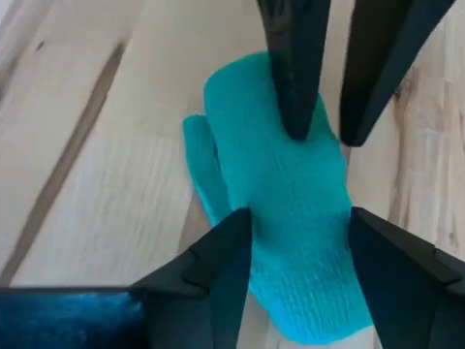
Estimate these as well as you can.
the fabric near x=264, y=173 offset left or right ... left: 1.3 cm
